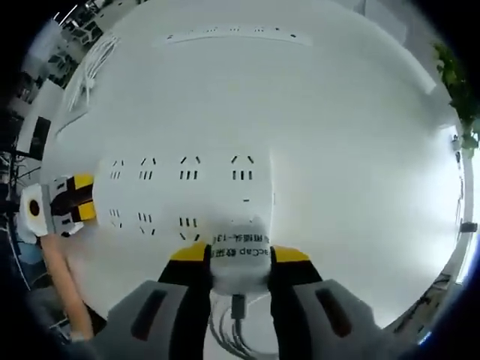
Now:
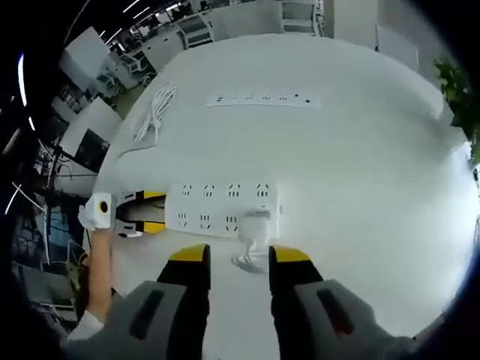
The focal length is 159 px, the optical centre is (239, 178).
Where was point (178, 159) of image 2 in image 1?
[110, 122]
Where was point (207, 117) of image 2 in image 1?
[151, 59]
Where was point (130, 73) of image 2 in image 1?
[81, 46]
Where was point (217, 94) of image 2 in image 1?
[169, 33]
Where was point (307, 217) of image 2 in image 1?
[313, 196]
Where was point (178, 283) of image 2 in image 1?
on the gripper
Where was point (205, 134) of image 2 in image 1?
[146, 80]
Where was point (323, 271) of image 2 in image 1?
[333, 267]
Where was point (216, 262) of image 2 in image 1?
hidden
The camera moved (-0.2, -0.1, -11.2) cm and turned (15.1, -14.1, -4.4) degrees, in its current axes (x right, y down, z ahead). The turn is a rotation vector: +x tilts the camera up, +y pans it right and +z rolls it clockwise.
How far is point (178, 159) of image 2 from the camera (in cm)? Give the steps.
Match in image 1: (110, 122)
Lens distortion: too large to triangulate
Depth by eye ≈ 34.4 cm
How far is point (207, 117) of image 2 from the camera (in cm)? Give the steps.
Match in image 1: (151, 59)
Lens distortion: too large to triangulate
Depth by eye ≈ 37.1 cm
